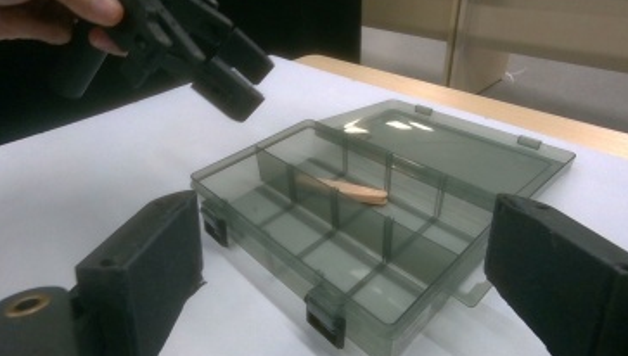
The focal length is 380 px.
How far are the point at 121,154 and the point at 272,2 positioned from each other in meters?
0.868

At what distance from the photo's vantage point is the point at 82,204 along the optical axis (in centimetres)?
34.0

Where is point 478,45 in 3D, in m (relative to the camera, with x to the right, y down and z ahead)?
(0.701, -0.566, 1.620)

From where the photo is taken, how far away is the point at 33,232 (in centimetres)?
31.3

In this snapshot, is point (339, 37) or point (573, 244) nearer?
point (573, 244)

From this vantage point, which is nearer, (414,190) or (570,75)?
(414,190)

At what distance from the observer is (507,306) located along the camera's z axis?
226 millimetres

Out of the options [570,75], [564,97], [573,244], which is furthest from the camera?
[570,75]

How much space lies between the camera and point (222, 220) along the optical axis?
26.8 centimetres

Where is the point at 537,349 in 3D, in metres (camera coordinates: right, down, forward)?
(0.121, 0.094, 0.203)

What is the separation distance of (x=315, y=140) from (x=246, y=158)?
7.6 cm

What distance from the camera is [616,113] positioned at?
5.435 ft

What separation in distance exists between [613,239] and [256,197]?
27.1 centimetres

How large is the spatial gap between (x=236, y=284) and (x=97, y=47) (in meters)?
0.178

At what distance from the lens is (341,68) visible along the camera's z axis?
2.109 ft

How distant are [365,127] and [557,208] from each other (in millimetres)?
201

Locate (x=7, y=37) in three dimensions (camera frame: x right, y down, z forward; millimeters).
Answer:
(-192, -88, 233)

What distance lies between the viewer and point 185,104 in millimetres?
512

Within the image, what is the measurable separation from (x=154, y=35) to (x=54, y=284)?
0.197 m

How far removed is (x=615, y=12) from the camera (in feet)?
4.091

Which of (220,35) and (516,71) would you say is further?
(516,71)

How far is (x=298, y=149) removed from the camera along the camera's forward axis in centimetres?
36.2

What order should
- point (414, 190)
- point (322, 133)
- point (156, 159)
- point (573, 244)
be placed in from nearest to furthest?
point (573, 244) → point (414, 190) → point (322, 133) → point (156, 159)
